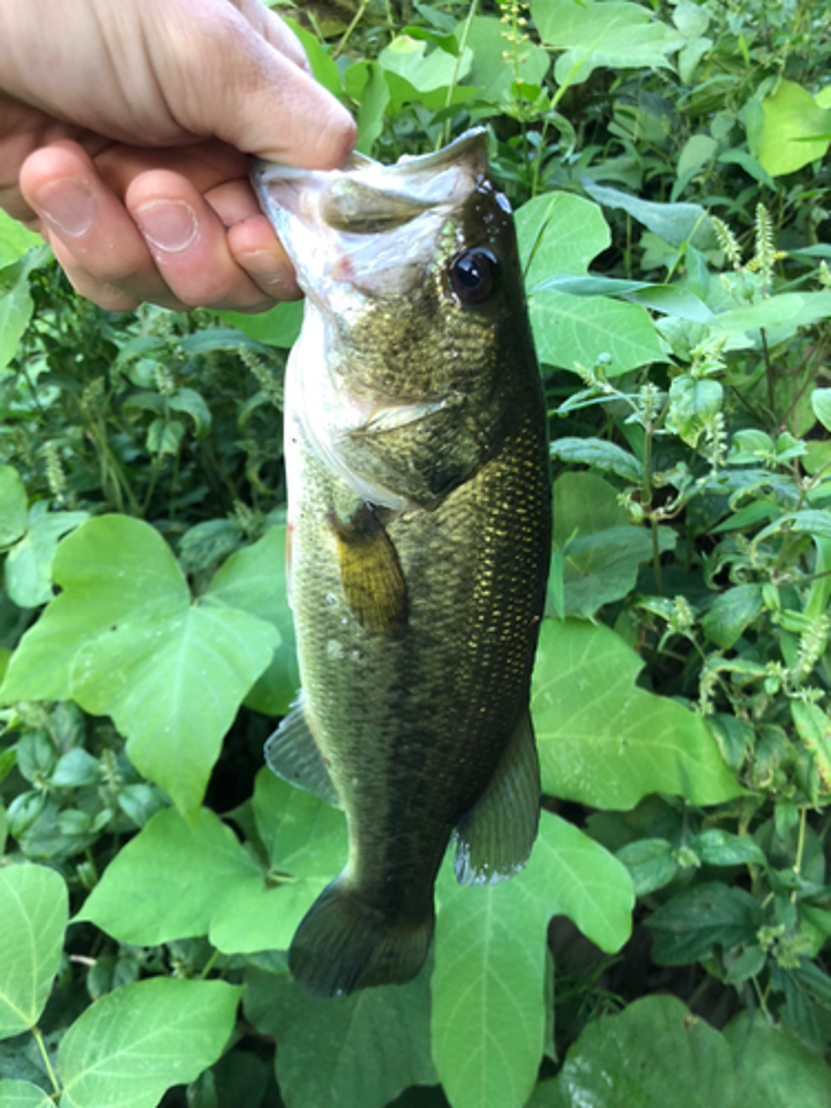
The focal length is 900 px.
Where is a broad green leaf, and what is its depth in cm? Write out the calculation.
Location: (614, 727)
Edges: (537, 657), (719, 803)
Apparent span = sqrt((719 - 537)^2 + (803 - 657)^2) = 233 px
Actual span: about 9.0 cm
Distance from the camera = focal length * actual span / apparent span = 900 * 9.0 / 233 = 34.8 cm
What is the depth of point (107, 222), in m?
0.272
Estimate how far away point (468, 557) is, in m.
0.243
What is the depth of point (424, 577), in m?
0.245
